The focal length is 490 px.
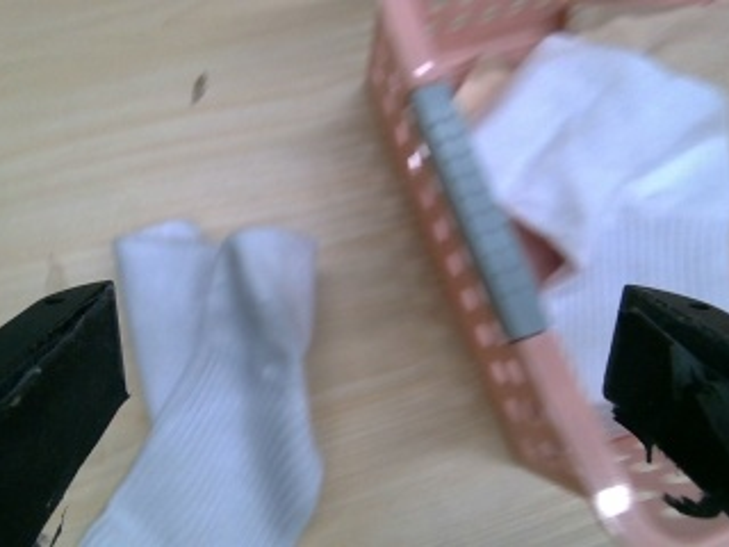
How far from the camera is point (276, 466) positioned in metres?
0.199

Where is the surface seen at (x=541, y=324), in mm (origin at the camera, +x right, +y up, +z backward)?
(47, -14, -137)

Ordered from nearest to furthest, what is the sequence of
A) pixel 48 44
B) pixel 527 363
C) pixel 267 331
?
pixel 527 363 < pixel 267 331 < pixel 48 44

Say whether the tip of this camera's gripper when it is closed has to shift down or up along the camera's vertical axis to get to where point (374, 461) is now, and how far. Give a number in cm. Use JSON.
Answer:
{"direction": "down", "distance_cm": 7.1}

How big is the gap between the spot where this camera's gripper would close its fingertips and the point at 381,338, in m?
0.106

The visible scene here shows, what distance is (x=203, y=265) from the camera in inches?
7.99

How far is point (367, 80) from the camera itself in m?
0.236

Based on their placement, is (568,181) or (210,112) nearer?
(568,181)

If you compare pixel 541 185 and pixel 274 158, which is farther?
pixel 274 158

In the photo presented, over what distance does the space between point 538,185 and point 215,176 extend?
0.139 m

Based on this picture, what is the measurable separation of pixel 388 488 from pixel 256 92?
18.8 cm

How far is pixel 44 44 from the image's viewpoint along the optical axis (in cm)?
22.3

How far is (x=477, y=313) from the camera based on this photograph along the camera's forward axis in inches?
7.79

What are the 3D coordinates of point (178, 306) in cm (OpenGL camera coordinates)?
(-7.7, -1.4, -19.8)

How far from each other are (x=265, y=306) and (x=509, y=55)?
0.559 feet

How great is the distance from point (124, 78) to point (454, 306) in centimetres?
18.8

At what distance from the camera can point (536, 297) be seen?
13.9 cm

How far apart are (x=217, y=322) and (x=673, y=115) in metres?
0.201

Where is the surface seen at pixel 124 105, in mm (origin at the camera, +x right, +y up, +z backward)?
(-113, 79, -222)

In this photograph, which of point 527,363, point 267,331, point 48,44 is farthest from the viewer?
point 48,44

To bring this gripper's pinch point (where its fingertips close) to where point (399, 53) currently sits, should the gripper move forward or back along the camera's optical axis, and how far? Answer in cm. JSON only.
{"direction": "forward", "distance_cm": 3.7}

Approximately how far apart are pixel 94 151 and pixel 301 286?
11.4cm

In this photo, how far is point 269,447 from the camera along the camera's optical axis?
0.200 m

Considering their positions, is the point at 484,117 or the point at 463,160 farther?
the point at 484,117

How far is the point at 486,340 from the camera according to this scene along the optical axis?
199 millimetres

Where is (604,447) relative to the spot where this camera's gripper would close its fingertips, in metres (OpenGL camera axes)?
(0.062, -0.038, -0.020)

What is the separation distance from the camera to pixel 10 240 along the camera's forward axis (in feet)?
0.659
